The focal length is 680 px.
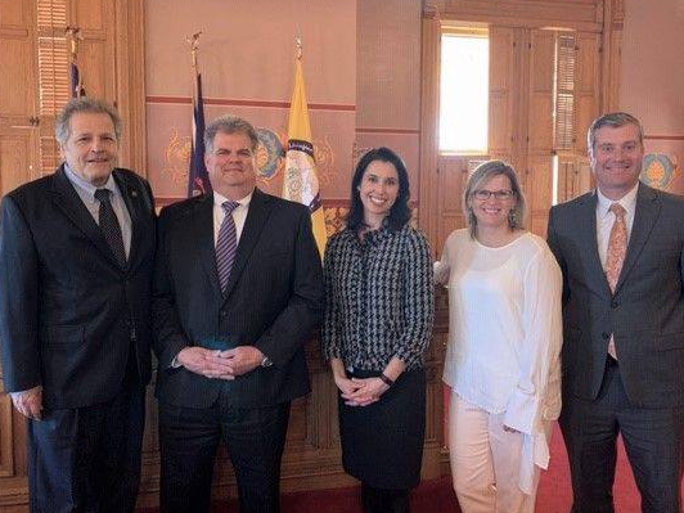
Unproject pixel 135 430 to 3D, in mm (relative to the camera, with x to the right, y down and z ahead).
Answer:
(-701, 590, 2301)

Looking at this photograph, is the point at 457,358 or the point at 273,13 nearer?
the point at 457,358

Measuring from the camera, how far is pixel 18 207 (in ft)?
6.60

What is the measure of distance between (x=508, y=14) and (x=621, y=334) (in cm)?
513

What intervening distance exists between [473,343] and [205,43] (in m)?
3.89

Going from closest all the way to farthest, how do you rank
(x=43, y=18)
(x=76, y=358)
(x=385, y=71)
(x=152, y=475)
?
1. (x=76, y=358)
2. (x=152, y=475)
3. (x=43, y=18)
4. (x=385, y=71)

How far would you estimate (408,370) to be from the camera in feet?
7.26

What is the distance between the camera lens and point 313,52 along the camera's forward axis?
5.44m

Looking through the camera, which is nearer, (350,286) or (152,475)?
(350,286)

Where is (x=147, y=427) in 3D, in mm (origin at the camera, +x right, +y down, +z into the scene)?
(-742, 651, 2579)

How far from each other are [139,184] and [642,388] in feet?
5.88

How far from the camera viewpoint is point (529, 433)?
84.6 inches

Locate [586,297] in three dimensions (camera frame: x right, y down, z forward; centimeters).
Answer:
(82, 14, 228)

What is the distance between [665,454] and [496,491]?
554mm

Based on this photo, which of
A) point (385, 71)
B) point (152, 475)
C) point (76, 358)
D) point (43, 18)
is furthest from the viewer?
point (385, 71)

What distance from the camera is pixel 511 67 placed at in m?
6.66

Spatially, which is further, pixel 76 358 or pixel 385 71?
pixel 385 71

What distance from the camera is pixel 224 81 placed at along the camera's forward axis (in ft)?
17.5

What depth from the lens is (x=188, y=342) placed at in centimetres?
216

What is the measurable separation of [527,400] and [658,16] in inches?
244

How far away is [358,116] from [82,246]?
434 cm

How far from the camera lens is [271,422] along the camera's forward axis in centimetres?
218

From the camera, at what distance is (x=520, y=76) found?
22.0 ft
